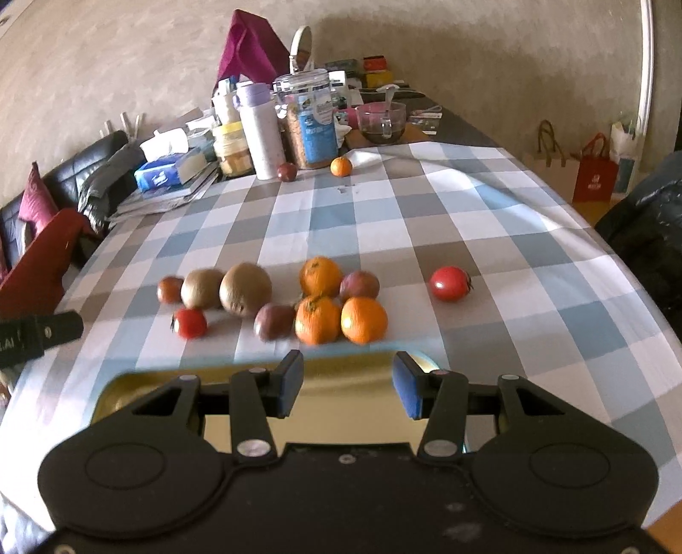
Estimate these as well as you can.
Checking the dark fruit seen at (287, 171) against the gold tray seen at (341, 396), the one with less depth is the gold tray.
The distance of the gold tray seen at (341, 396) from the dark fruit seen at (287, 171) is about 422 mm.
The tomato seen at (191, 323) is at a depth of 286 mm.
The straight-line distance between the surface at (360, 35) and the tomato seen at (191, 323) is 1576 mm.
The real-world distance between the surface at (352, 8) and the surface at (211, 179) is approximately 1234 mm.
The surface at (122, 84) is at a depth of 1225 mm.
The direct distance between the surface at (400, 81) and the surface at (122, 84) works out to 1566 mm.
